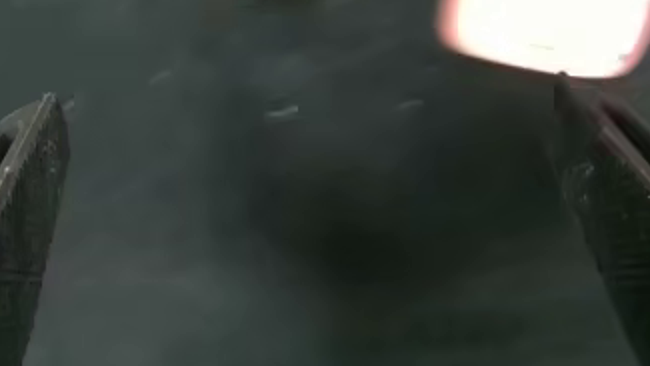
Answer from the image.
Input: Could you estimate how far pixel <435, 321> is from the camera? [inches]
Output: 10.4in.
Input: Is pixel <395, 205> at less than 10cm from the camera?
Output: No.
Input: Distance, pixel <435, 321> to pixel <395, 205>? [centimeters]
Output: 5.4cm.
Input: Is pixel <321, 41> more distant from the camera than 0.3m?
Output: No.
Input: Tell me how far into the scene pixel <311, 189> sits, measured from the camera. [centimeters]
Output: 23.6cm.
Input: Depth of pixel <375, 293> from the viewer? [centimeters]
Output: 25.6cm.
